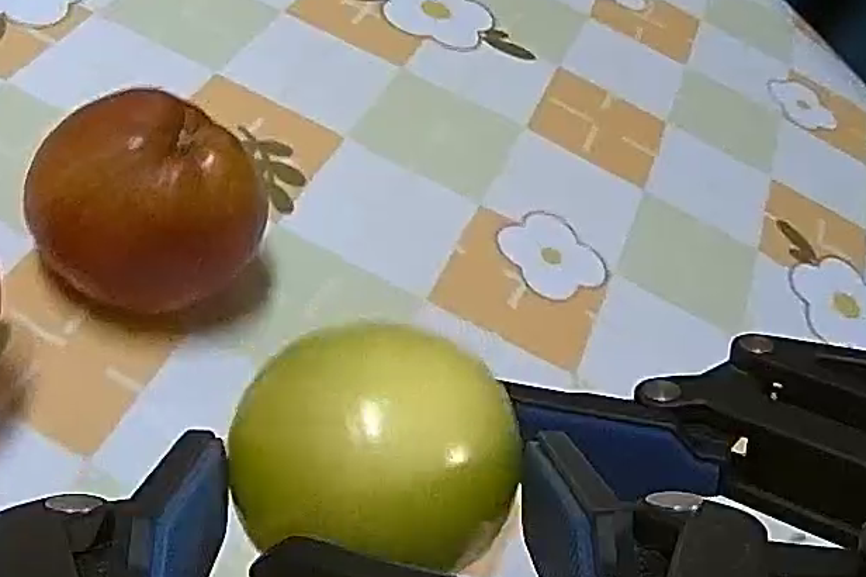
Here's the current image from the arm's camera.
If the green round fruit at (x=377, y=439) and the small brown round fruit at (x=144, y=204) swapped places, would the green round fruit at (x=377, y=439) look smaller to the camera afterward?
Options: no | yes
yes
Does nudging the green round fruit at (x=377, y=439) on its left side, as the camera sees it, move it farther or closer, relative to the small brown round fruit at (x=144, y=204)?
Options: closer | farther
farther
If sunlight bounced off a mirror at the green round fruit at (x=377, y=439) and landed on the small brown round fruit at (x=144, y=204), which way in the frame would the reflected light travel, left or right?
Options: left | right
left
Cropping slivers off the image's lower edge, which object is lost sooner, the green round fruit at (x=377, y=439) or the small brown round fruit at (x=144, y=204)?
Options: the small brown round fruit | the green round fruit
the green round fruit
